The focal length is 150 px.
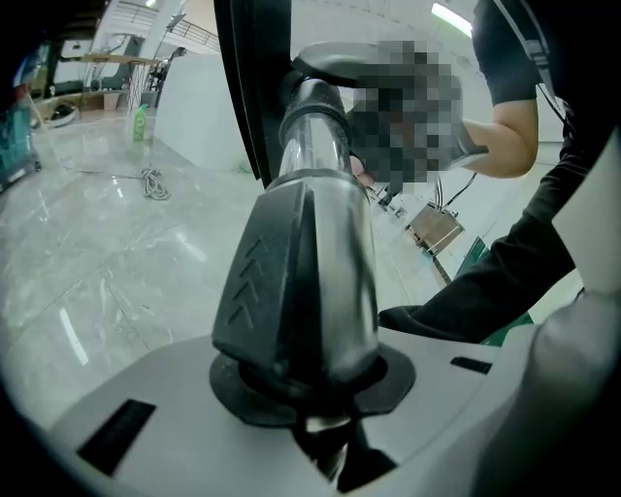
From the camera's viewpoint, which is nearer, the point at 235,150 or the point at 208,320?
the point at 208,320

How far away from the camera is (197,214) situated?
1.351ft

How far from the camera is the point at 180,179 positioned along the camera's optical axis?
0.473m

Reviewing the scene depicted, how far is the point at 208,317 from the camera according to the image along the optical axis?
24.8 cm

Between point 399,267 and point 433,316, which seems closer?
point 433,316

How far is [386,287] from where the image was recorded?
669 mm

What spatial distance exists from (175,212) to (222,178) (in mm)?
359

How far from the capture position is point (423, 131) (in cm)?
10.5

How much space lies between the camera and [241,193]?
2.040 ft

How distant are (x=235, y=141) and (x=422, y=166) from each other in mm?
864

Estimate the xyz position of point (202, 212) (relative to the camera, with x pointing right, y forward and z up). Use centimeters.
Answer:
(-36.3, 42.8, 11.8)

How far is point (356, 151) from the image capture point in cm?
12.5

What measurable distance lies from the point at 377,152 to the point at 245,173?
884mm

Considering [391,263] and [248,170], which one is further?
[391,263]

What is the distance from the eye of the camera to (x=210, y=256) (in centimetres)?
34.4

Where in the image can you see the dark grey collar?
(290, 282)

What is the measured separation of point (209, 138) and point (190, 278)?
0.660 m

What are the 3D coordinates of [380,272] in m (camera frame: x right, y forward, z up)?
(0.394, 0.756, -0.141)

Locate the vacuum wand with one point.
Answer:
(311, 155)
